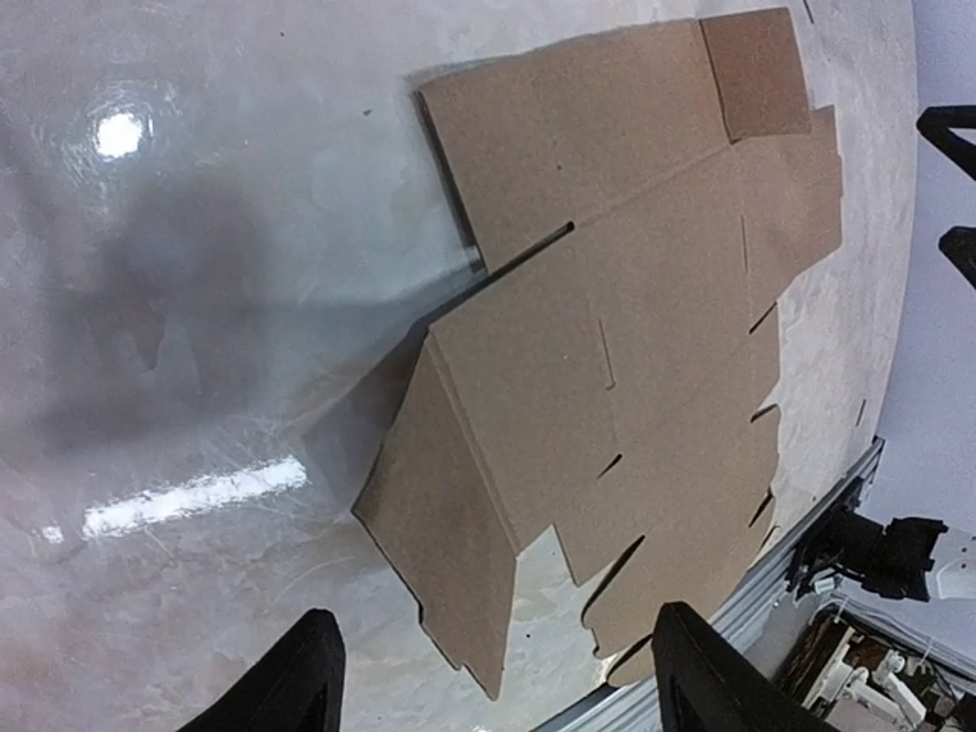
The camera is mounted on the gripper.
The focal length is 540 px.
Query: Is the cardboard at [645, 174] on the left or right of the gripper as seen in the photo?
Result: right
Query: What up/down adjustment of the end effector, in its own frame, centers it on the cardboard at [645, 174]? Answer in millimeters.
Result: 69 mm up
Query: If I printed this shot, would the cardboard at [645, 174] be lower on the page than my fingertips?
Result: no
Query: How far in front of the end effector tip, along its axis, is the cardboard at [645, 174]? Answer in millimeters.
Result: 141 mm
